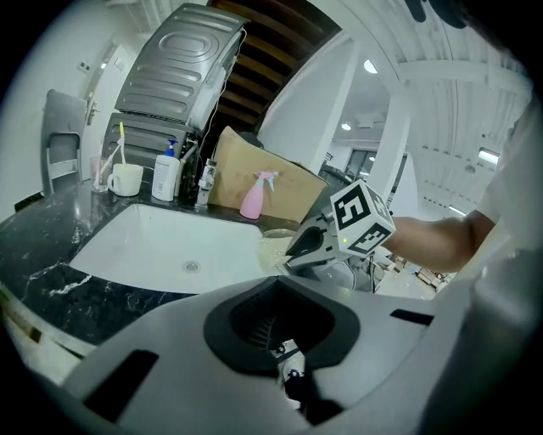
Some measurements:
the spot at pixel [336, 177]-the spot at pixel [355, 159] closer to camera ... The spot at pixel [336, 177]
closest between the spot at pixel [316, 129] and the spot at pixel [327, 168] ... The spot at pixel [316, 129]
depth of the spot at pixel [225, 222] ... 44 cm
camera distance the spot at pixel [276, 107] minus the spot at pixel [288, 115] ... 42 cm
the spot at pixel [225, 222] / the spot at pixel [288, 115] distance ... 156 cm
